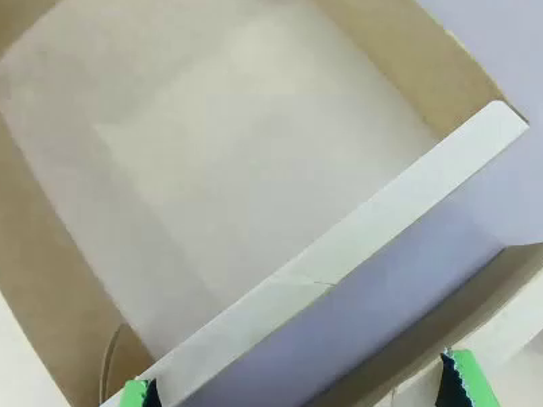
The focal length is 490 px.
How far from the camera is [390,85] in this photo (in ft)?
0.812

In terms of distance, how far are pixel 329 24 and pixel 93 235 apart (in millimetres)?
172

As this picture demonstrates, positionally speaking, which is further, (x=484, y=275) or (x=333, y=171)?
(x=333, y=171)

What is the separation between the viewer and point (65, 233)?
0.253 meters

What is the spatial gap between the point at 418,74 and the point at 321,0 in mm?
76

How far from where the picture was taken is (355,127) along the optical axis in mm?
246

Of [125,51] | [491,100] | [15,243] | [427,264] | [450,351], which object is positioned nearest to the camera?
[450,351]

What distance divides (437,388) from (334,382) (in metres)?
0.096

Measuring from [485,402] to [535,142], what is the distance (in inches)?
6.95

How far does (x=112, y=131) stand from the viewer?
26.2cm

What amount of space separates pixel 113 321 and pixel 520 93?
0.813 ft

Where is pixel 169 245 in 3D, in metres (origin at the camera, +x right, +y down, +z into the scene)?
(-0.053, 0.021, 0.248)

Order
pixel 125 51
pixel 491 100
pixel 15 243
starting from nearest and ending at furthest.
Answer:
pixel 491 100, pixel 15 243, pixel 125 51

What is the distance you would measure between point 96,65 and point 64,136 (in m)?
0.046

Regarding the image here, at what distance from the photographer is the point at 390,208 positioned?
5.85 inches

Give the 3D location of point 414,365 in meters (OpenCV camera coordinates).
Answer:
(0.048, 0.053, 0.151)

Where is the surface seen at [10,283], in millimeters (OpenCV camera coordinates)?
(-106, 30, 176)

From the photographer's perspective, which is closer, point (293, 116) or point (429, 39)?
point (429, 39)

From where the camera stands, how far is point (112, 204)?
0.838 ft

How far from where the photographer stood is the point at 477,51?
9.71 inches

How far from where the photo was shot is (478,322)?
5.78 inches

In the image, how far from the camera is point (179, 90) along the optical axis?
10.26 inches

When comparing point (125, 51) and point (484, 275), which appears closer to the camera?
point (484, 275)
